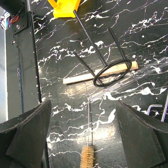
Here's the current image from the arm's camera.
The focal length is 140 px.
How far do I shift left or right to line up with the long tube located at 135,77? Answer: right: 0.109m
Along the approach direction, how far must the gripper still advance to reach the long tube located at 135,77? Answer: ~0.113m
